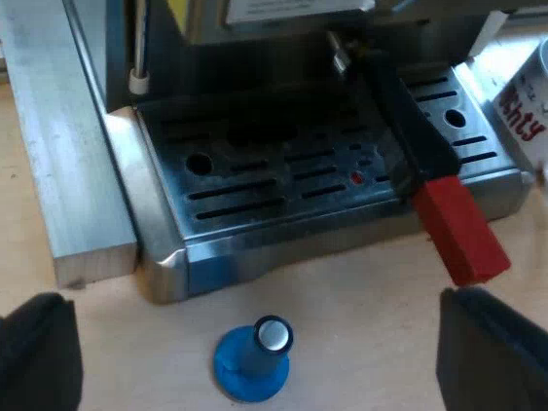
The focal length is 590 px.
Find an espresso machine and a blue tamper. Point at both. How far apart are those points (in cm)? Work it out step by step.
Espresso machine: pixel (254, 140), depth: about 42.1 cm
Blue tamper: pixel (252, 362), depth: about 35.2 cm
Difference across the image: about 13.9 cm
Depth difference = 42.1 - 35.2 = 6.9 cm
Total distance = sqrt(difference across the image^2 + depth difference^2) = sqrt(13.9^2 + 6.9^2) = 15.5 cm
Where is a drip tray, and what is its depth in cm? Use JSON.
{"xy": [272, 179], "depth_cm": 40.8}
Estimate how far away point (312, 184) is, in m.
0.413
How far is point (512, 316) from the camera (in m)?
0.100
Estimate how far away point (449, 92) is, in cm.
49.1
